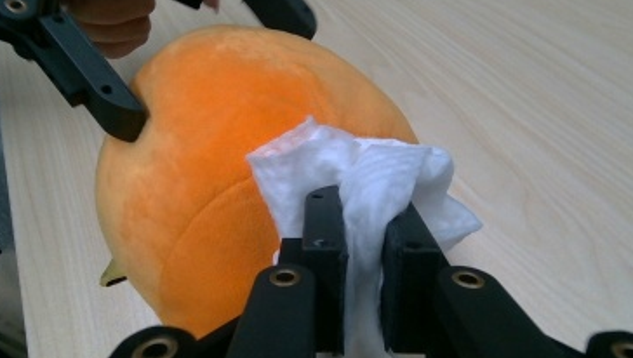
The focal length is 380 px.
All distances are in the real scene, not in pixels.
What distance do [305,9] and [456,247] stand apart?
0.437 feet

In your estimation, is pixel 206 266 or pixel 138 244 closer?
pixel 206 266

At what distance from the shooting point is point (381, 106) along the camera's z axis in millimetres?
137

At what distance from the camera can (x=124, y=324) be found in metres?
0.174

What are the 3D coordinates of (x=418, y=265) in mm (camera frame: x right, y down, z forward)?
(20, 17, 72)

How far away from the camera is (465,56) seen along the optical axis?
0.905 ft

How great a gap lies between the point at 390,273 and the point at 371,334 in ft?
0.054

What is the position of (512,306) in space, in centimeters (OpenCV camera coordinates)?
(3.1, 2.0, 6.0)

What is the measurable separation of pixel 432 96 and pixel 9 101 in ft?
1.001

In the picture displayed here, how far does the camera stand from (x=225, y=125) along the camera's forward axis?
0.398ft

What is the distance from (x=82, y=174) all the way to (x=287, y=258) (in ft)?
0.685

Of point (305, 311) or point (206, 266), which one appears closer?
point (305, 311)

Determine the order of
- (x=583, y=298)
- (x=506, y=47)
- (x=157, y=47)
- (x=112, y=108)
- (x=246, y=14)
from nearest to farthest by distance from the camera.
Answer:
(x=112, y=108) < (x=583, y=298) < (x=506, y=47) < (x=157, y=47) < (x=246, y=14)

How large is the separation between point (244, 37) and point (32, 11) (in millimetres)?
66

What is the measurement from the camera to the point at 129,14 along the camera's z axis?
18.8 cm

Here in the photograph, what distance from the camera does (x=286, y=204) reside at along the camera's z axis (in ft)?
0.306

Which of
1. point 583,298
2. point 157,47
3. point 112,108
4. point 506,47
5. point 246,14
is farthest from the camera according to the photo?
point 246,14

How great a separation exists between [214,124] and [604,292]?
18.2cm

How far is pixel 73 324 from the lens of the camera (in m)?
0.175

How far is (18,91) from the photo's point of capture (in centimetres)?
28.6

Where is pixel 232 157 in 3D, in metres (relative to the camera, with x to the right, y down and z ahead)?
(-0.024, -0.006, 0.110)

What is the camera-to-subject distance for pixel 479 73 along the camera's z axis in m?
0.263
